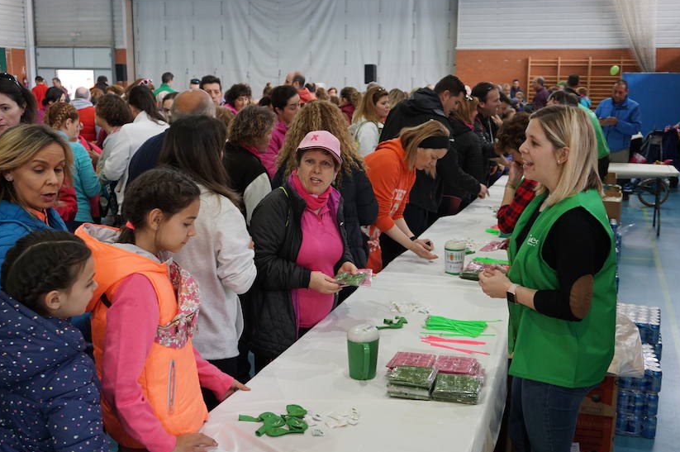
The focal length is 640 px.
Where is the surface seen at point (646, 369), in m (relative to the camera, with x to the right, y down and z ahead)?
(1.52, 0.71, 3.16)

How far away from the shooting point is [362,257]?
10.0ft

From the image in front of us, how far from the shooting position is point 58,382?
1330mm

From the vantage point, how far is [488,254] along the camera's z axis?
3585 mm

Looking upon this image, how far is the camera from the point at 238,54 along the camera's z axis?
17.3m

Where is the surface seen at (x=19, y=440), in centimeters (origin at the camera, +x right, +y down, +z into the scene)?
(-69, 46, 138)

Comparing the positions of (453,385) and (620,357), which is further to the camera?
(620,357)

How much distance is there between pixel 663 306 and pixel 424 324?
11.4ft

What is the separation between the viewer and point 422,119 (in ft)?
14.9

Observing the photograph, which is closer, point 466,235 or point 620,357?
point 620,357

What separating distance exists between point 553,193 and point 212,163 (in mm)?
1162

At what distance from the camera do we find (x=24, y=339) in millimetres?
1324

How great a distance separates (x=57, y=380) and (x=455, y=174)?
3.71 meters

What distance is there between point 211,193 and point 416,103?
2.67m

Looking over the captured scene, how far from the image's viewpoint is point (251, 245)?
8.01 ft

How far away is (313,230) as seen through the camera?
2.63 metres

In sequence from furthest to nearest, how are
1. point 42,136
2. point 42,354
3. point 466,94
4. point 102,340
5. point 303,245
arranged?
point 466,94, point 303,245, point 42,136, point 102,340, point 42,354

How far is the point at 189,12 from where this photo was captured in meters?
17.4

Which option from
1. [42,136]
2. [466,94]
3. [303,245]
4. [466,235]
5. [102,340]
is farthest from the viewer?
[466,94]

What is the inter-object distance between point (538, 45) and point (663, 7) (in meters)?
2.75

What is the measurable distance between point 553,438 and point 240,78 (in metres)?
16.6

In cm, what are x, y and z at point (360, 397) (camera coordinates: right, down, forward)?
(6, 51, 190)
